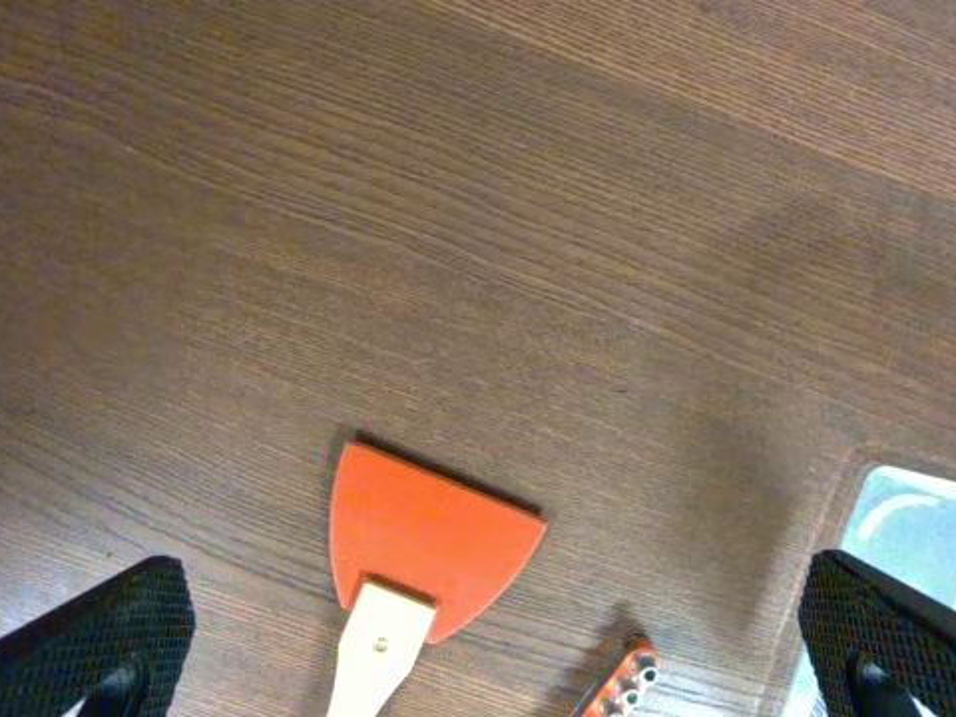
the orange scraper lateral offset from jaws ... Left by 30 millimetres
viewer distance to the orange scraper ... 292 millimetres
